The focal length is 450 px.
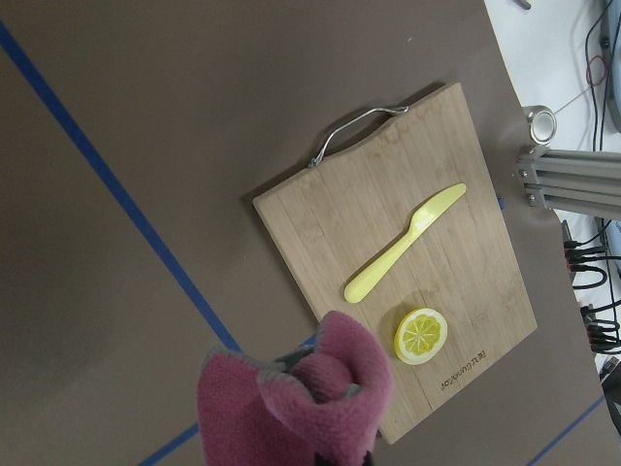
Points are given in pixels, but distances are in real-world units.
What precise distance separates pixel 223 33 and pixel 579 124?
22.84 inches

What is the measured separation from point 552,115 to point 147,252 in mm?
540

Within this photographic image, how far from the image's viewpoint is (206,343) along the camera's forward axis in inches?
16.40

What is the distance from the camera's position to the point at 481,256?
0.507m

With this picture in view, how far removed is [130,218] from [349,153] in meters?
0.199

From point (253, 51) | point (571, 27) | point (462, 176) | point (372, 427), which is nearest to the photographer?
point (372, 427)

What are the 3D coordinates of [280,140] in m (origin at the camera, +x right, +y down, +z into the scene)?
(-0.027, -0.085, 0.403)

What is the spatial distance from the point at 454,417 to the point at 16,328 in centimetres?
49.0

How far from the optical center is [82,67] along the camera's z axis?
13.11 inches

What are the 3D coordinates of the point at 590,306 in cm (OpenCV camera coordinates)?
(46.8, 11.8, 75.4)

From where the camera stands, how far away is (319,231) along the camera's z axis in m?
0.422

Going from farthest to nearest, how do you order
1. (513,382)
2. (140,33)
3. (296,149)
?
(513,382) → (296,149) → (140,33)

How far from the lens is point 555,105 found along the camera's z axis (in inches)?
26.02

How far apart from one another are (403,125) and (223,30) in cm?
18.3

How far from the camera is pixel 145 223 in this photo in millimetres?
374

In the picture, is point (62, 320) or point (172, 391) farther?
point (172, 391)

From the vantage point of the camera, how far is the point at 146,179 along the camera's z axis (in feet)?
1.202

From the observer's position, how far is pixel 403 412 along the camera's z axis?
51.1cm

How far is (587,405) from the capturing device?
2.212 ft

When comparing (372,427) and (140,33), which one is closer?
(372,427)

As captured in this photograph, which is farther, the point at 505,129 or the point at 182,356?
the point at 505,129

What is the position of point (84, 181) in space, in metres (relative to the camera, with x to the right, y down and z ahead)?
(-0.175, -0.042, 0.349)

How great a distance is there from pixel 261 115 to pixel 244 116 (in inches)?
0.61
